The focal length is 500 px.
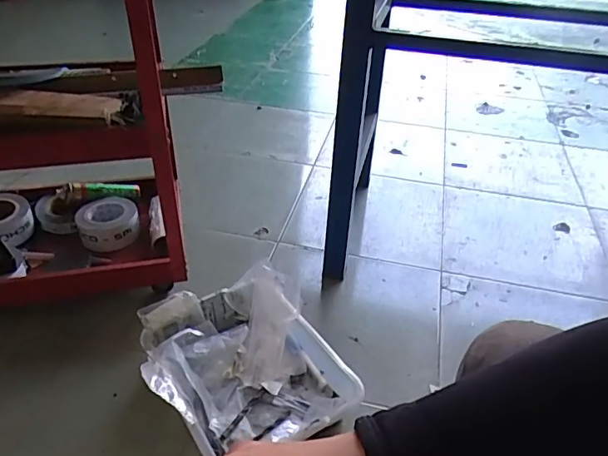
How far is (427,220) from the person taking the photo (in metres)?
1.38

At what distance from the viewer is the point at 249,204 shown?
1489 mm

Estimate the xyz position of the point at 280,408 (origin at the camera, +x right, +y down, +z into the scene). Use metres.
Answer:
(-0.040, 0.313, 0.865)

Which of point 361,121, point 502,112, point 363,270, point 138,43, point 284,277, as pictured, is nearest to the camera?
point 138,43

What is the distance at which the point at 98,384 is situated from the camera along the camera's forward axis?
0.91m

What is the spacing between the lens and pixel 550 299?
115.2 centimetres

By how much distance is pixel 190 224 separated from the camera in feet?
4.34

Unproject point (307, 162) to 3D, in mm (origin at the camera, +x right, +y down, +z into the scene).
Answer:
(11, -217, 1666)

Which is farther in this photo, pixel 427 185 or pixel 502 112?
pixel 502 112

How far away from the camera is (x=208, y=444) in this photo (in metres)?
0.78

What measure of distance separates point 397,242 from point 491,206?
0.34 meters

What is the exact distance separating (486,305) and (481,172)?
0.61 m

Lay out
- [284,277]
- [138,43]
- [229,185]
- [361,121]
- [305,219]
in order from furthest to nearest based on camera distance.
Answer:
1. [229,185]
2. [305,219]
3. [361,121]
4. [284,277]
5. [138,43]

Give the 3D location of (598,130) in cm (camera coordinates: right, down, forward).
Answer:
(114.2, -37.9, 193.9)

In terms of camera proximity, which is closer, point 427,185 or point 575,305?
point 575,305

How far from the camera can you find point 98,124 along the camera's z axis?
2.726 ft

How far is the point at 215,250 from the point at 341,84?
23.16 inches

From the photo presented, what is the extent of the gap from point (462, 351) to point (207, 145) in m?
1.01

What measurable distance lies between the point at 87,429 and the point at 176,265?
33.3 centimetres

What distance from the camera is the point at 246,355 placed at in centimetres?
94.4

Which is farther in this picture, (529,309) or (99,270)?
(529,309)

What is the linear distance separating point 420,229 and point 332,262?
0.30 m

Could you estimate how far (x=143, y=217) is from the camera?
3.997 feet
